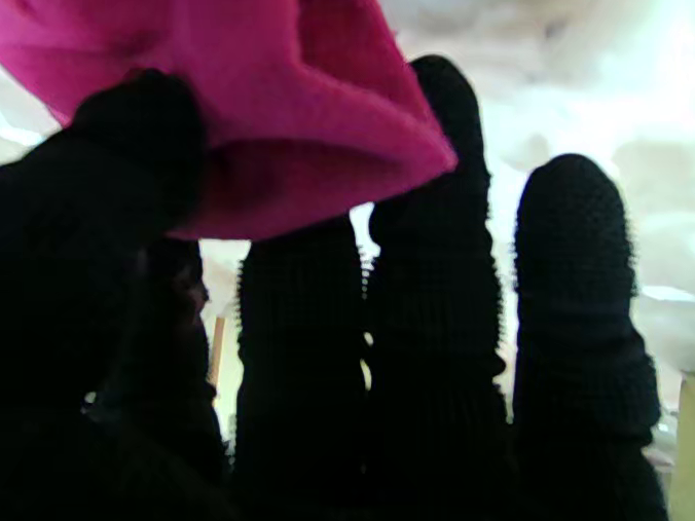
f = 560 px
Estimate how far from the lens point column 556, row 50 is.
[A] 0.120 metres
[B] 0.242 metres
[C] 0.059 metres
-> [A]
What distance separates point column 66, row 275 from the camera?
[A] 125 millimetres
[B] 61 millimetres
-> [B]
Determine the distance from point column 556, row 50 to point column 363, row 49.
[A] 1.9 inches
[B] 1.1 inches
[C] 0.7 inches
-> [A]
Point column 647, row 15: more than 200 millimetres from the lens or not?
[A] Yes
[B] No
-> [B]
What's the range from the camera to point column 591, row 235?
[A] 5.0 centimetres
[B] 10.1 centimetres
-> [B]
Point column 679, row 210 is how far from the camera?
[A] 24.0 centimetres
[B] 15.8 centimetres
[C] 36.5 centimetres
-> [B]
